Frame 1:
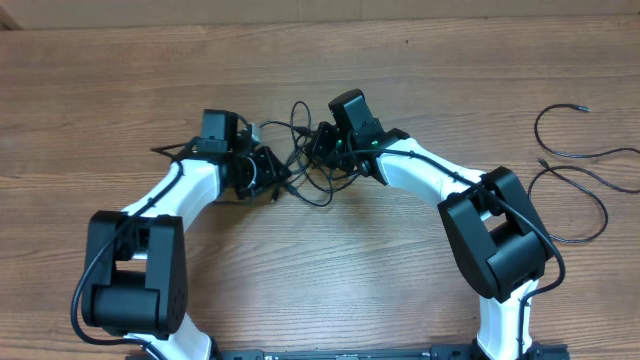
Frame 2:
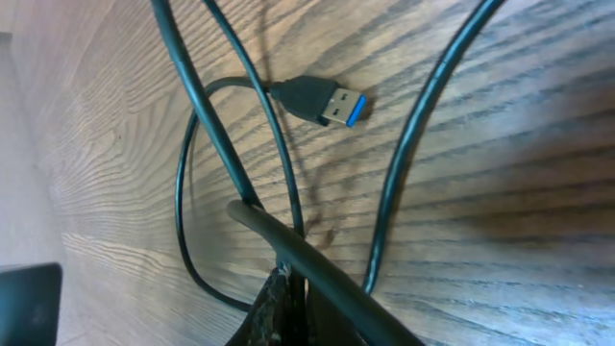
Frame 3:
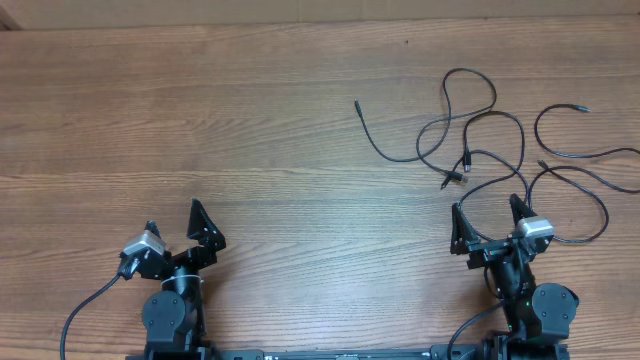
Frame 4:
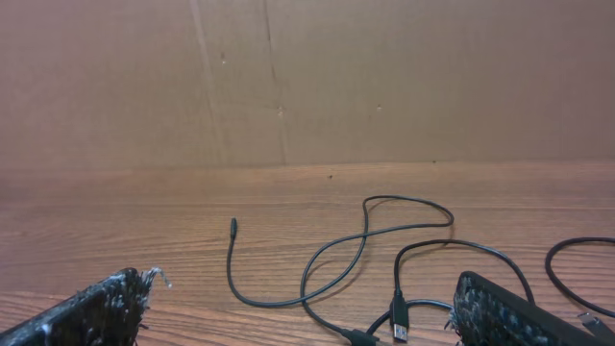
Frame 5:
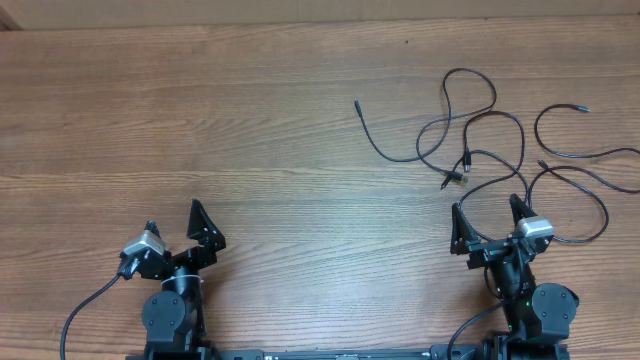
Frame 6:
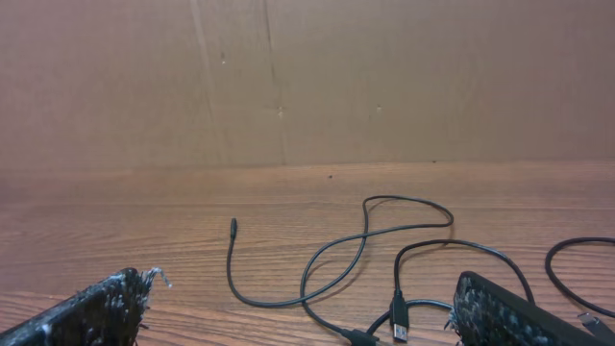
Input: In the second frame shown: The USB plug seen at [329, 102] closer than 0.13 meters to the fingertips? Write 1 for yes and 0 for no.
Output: 1
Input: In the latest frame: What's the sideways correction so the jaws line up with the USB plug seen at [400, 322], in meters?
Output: right by 0.086 meters
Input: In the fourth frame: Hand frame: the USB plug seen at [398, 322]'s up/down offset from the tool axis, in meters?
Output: down by 0.170 meters
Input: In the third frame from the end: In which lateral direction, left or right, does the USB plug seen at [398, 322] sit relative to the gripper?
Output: right
